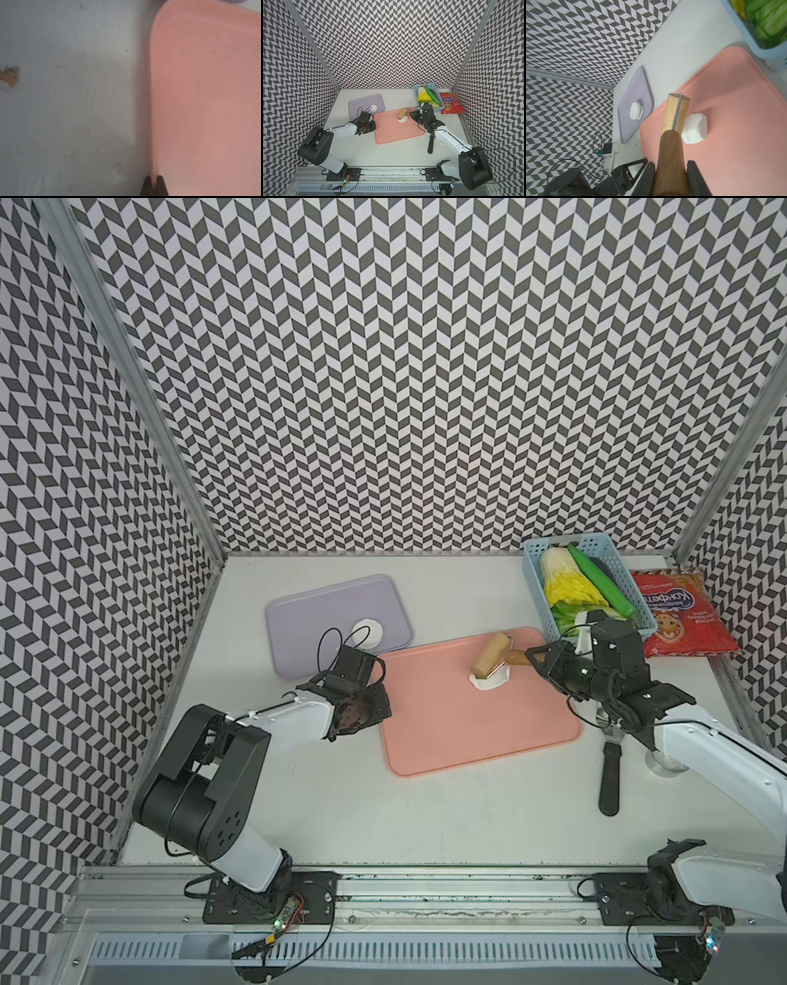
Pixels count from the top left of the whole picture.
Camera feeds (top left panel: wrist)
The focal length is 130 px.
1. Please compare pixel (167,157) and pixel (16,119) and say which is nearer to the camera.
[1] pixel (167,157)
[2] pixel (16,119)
2
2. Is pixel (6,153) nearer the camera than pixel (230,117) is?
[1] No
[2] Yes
2
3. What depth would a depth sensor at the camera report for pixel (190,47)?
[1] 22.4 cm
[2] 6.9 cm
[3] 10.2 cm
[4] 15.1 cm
3
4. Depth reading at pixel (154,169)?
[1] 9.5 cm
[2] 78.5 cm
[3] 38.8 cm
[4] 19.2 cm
1
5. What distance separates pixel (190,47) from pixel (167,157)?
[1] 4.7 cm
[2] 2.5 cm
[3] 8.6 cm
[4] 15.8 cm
3
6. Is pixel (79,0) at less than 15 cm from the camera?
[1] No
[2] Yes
2
